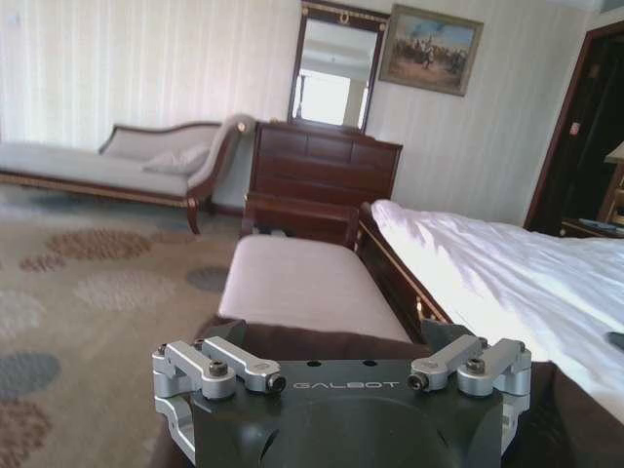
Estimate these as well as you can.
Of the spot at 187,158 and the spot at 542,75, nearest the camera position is the spot at 187,158.
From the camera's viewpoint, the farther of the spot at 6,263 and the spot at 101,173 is the spot at 101,173.
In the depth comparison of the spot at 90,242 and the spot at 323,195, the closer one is the spot at 90,242.
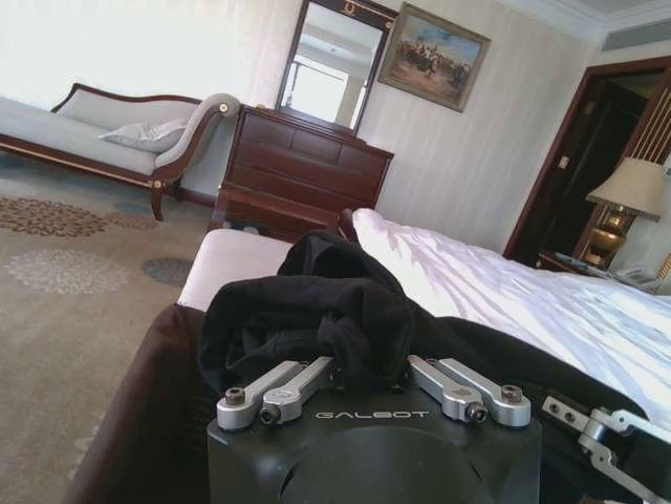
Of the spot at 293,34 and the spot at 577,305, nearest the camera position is the spot at 577,305.
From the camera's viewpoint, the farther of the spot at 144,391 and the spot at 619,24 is the spot at 619,24.
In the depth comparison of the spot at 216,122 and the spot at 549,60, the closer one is the spot at 216,122.
